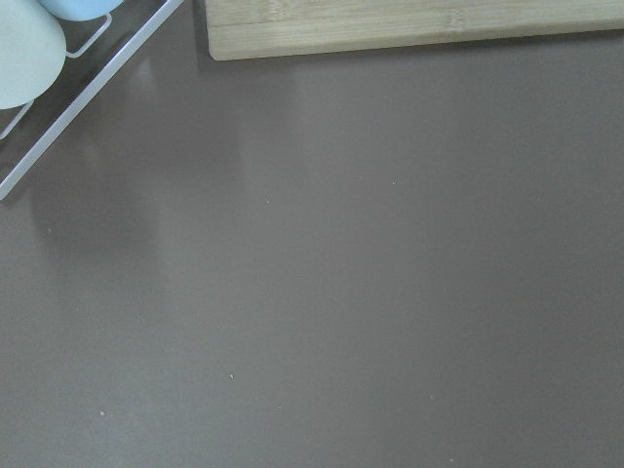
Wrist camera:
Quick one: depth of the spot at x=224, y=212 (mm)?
Roughly 363 millimeters from the viewpoint.

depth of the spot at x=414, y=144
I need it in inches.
That's 14.2 inches.

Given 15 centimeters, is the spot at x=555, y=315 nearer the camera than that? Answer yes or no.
No

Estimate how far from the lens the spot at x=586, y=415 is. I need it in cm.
Around 36.2 centimeters.

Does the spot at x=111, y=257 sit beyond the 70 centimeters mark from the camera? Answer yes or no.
No

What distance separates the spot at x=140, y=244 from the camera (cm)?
Depth: 36.5 centimeters.

